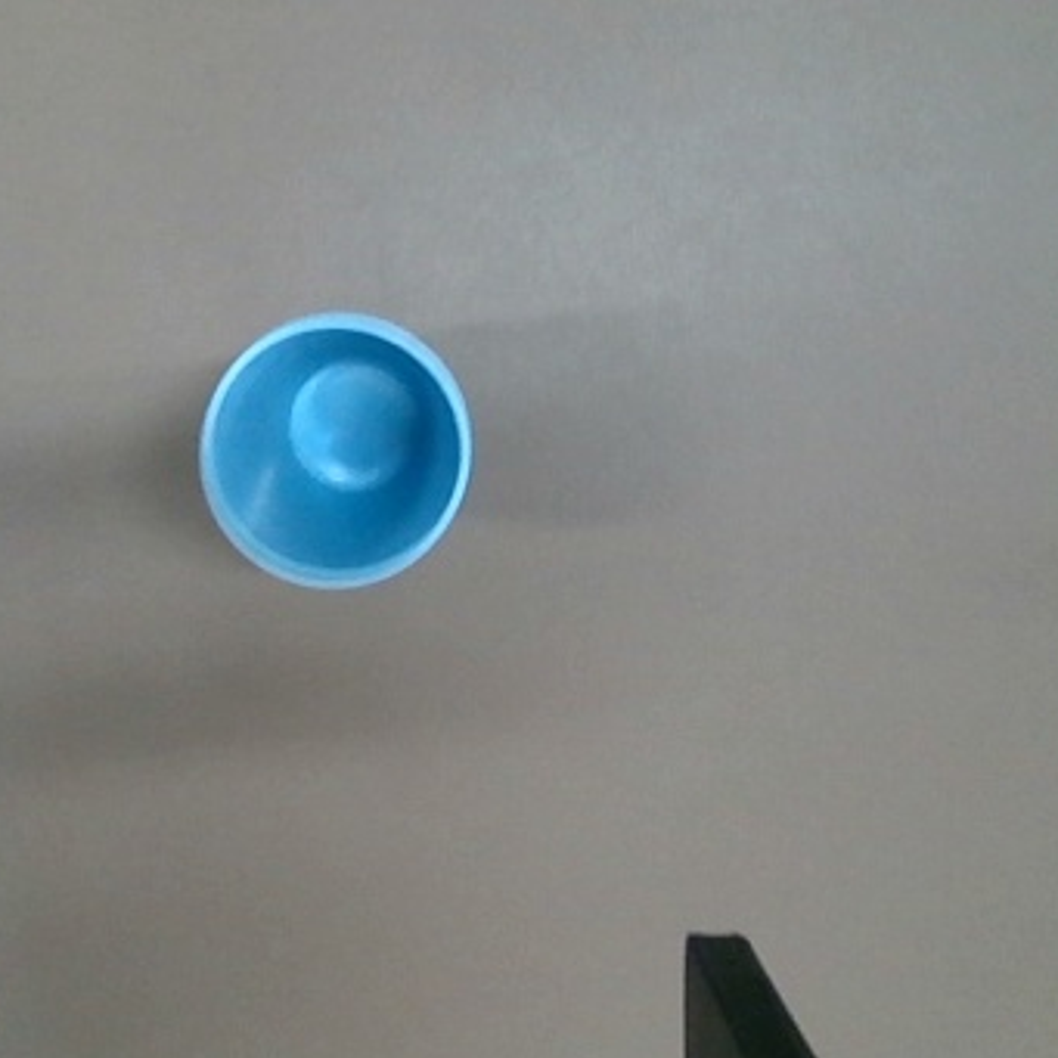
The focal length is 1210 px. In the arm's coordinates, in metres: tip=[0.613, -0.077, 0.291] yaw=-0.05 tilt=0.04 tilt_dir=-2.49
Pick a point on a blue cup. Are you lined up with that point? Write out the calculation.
Blue cup: pixel (333, 451)
Where the gripper would land: (399, 567)
Offset right in the image ≈ -0.024 m
Offset up in the image ≈ 0.045 m
Image right, in the arm's axes = (cos(yaw), sin(yaw)) = (cos(-0.05), sin(-0.05)) = (0.999, -0.050)
Image up, in the arm's axes = (-sin(yaw), cos(yaw)) = (0.050, 0.999)
Move = offset right · image right + offset up · image up = -0.024 · (0.999, -0.050) + 0.045 · (0.050, 0.999) = (-0.022, 0.046) m
Target = tip + move = (0.613, -0.077) + (-0.022, 0.046) = (0.591, -0.031) m
Distance to move = √((-0.022)² + 0.046²) = 0.051 m
Lined up (within 0.02 m)? 0.051 ≥ 0.02, so no
